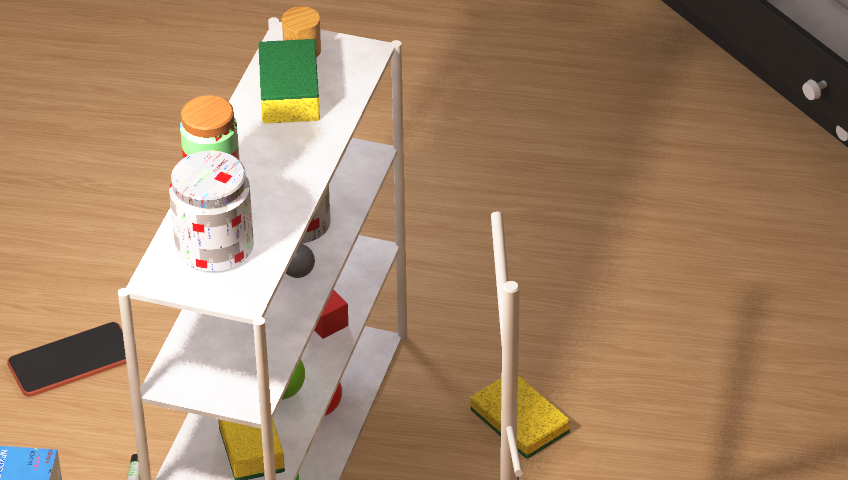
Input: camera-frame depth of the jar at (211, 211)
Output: 2.84 meters
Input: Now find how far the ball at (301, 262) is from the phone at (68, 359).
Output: 0.51 meters
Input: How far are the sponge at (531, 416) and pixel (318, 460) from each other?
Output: 0.27 meters
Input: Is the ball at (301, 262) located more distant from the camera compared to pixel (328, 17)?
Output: No
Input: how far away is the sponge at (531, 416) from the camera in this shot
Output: 3.38 meters
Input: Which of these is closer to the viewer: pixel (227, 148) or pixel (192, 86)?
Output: Pixel (227, 148)
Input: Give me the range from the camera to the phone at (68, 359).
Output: 3.49 meters
